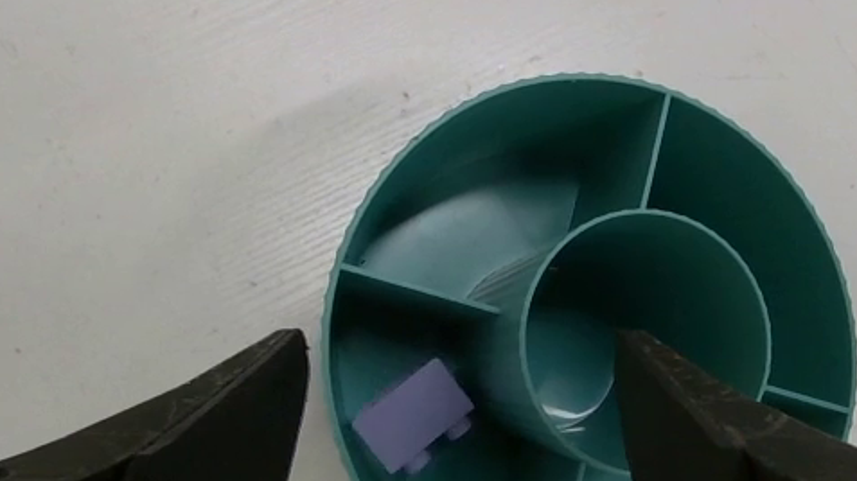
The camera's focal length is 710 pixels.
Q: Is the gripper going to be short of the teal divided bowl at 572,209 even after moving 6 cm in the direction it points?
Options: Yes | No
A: Yes
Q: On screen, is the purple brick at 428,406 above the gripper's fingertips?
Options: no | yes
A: no
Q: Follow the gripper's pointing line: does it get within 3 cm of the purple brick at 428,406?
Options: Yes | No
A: No
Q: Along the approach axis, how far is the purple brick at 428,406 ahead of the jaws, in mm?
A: 17 mm
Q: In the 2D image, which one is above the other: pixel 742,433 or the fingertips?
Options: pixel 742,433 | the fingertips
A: the fingertips
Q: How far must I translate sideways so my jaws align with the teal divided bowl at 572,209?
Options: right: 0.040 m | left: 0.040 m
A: right: 0.040 m
